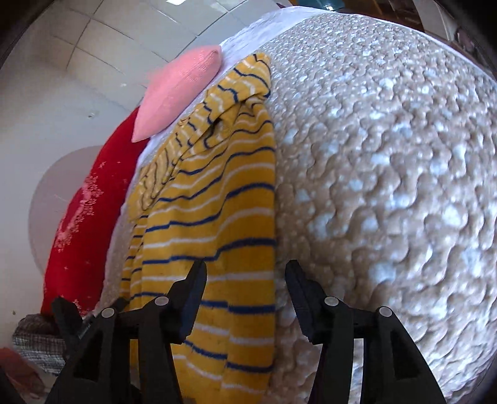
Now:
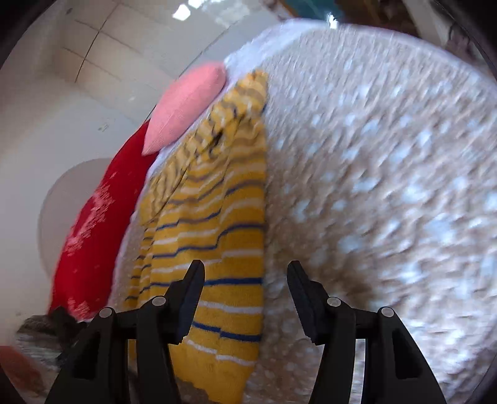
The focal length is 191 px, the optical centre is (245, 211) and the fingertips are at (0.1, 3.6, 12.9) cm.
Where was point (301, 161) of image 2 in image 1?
[320, 161]
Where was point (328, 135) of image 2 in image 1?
[351, 133]
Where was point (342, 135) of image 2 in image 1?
[369, 135]
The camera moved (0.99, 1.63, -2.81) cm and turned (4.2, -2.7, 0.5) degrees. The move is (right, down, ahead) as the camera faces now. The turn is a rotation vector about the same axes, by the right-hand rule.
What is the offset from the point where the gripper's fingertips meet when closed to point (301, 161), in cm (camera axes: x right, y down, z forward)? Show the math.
In image 1: (320, 161)
Lens distortion: small
Without the rotation = (320, 161) rotated by (-4.2, 2.7, -0.5) degrees = (329, 174)
Shift in x = 329 − 301 = 28 px
Pixels from centre = 329 − 245 = 84 px
Depth = (focal length × move right − pixels from centre × move ahead) / shift = (191 × 0.99 − 84 × (-2.81)) / 28 = (189.09 − (-236.04)) / 28 = 425.13 / 28 = 15.2 cm
Right of the camera ≈ 4.7 cm
Down from the camera ≈ -4.3 cm
Offset = (right, down, depth) − fingertips = (4.7, -4.3, 15.2) − (0.1, 3.6, 12.9) = (4.6, -7.9, 2.3) cm
If I closed now, would that point be between the fingertips? no
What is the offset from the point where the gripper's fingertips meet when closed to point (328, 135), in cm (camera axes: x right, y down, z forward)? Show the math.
In image 1: (351, 133)
Lens distortion: too large to triangulate
Depth ≈ 13.8 cm
Right of the camera ≈ 6.8 cm
Down from the camera ≈ -6.3 cm
Offset = (right, down, depth) − fingertips = (6.8, -6.3, 13.8) − (0.1, 3.6, 12.9) = (6.7, -9.9, 0.9) cm
If I closed now, would that point be between the fingertips? no
